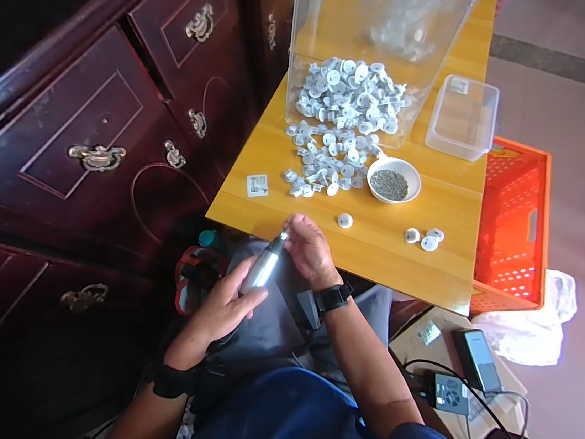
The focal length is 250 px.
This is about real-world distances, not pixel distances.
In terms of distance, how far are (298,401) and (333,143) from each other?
0.531 metres

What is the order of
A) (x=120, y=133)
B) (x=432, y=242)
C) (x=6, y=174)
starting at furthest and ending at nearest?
(x=432, y=242), (x=120, y=133), (x=6, y=174)

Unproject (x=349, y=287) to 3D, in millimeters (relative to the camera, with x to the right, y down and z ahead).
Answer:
(103, 121, 443)

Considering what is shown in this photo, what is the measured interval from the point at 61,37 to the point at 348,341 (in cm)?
56.1

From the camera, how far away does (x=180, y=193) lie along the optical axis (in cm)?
69.2

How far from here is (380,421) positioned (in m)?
0.340

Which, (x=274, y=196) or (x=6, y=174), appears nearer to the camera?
(x=6, y=174)

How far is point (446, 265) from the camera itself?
0.532 m

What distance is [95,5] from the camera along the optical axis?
30.7 centimetres

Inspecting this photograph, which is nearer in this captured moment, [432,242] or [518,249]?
[432,242]

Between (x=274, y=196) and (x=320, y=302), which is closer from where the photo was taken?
(x=320, y=302)

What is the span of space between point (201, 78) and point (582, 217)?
1529mm

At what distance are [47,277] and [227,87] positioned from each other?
0.596 metres

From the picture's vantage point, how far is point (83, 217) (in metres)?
0.420

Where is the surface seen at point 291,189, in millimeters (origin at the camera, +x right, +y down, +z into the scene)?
(-2, -73, 590)

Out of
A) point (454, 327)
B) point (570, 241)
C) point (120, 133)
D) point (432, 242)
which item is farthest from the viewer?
point (570, 241)

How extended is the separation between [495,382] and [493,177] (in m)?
0.808

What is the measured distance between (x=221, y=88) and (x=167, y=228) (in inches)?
16.59

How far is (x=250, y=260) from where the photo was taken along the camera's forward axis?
42.2 centimetres

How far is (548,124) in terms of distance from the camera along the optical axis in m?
1.346

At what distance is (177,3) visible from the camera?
0.427m

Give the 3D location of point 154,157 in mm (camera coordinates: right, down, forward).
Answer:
(-301, -136, 540)

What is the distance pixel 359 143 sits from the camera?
633mm
